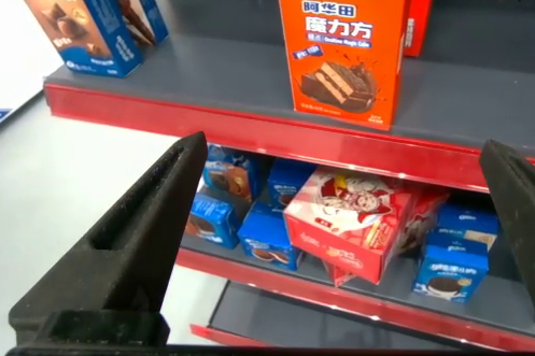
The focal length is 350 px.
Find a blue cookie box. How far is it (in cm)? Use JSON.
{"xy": [455, 255], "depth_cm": 56.3}
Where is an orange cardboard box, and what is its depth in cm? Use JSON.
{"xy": [342, 5], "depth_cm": 26.0}
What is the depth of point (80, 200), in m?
1.662
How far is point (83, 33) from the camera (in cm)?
40.3
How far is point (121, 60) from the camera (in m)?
0.431
